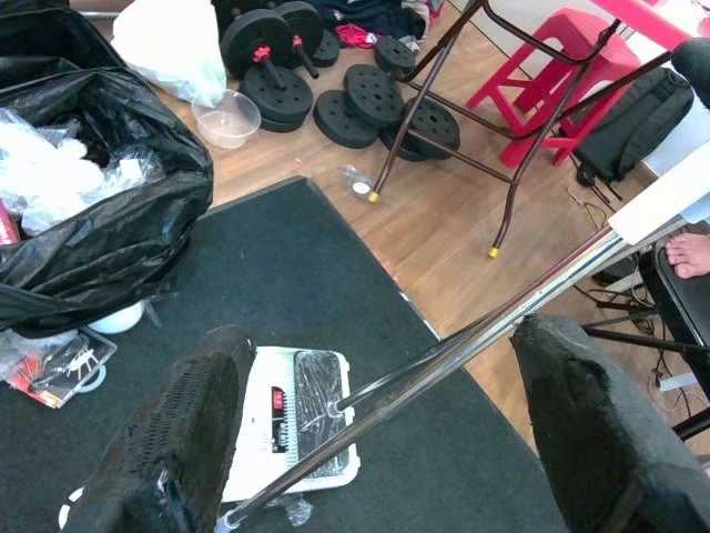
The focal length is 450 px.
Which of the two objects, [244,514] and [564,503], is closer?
[564,503]

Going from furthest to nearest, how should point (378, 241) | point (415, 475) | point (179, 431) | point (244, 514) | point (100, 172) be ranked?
1. point (378, 241)
2. point (415, 475)
3. point (100, 172)
4. point (244, 514)
5. point (179, 431)

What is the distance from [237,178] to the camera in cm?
113.2

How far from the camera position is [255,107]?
3.953 ft

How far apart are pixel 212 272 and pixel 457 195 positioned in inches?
33.67

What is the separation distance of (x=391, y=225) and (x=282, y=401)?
602 millimetres

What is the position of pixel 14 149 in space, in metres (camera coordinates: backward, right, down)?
(-0.713, -0.550, -0.180)

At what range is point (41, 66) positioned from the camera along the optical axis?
771 mm

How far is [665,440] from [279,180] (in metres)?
1.178

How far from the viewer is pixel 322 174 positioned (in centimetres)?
126.5

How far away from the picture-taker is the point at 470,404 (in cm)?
109.0

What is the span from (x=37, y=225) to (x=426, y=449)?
0.854 metres

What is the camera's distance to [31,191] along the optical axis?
0.717m

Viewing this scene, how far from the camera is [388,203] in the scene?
1322 mm

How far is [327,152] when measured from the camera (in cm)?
131.9

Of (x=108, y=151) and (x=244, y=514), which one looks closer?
(x=244, y=514)

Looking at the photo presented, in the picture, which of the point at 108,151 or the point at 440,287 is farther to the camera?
the point at 440,287

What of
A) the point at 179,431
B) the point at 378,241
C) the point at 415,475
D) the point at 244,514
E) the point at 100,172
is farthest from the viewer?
the point at 378,241

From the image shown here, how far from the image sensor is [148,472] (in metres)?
0.061

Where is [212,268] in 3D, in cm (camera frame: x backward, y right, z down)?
(-97.0, -31.9, 1.2)

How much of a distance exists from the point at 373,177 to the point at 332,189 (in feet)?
0.525

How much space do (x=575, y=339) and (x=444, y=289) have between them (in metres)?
1.184

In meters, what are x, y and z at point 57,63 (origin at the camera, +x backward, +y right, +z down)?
(-0.797, -0.539, -0.353)
